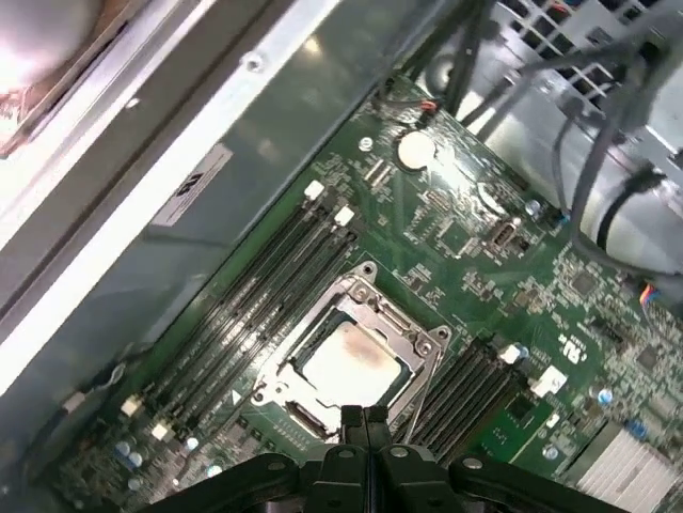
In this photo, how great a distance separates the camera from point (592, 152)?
182mm

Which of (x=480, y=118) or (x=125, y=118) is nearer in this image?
(x=125, y=118)

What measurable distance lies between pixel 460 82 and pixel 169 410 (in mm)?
245

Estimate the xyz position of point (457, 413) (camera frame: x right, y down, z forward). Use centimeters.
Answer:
(6.7, 8.5, 23.7)

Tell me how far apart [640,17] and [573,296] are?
13.9cm

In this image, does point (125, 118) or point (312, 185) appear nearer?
point (125, 118)

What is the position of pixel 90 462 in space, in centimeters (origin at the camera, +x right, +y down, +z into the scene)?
(-13.9, 11.2, 23.4)

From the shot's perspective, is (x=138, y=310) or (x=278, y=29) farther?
(x=138, y=310)

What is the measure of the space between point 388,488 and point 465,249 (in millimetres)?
161

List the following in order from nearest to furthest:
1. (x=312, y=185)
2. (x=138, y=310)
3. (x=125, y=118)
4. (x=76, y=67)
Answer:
(x=125, y=118) < (x=138, y=310) < (x=312, y=185) < (x=76, y=67)

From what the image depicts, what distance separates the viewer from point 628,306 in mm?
242

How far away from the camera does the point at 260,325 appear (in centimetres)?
23.5

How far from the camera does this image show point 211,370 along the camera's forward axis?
233mm

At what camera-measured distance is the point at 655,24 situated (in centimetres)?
18.1

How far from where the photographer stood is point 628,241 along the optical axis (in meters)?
0.26

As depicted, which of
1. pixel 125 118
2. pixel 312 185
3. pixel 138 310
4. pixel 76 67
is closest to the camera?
pixel 125 118

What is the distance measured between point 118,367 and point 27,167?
0.14 m

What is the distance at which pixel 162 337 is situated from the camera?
0.23 m

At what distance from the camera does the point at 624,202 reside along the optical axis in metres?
0.24

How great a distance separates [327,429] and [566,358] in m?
0.14

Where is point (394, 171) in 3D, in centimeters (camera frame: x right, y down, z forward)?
(3.1, -5.0, 23.6)

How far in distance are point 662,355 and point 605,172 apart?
0.11 m

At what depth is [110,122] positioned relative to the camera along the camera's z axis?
0.278 ft
